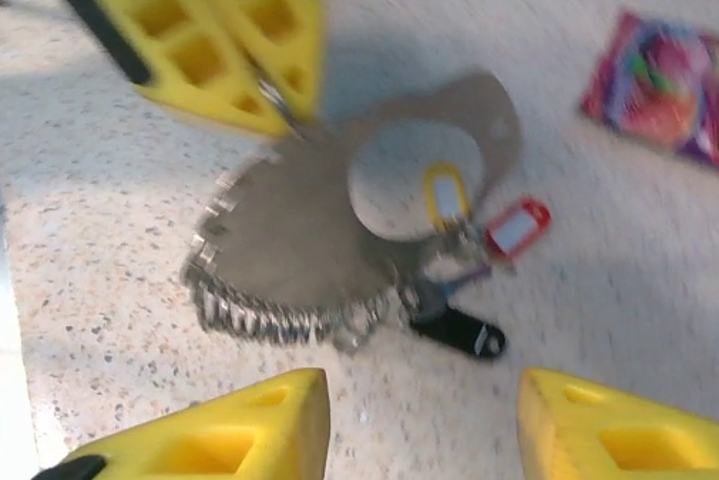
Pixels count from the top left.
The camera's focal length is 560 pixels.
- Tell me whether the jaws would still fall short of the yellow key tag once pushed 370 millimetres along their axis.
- No
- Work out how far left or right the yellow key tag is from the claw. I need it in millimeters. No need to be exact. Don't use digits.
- Right: sixteen millimetres
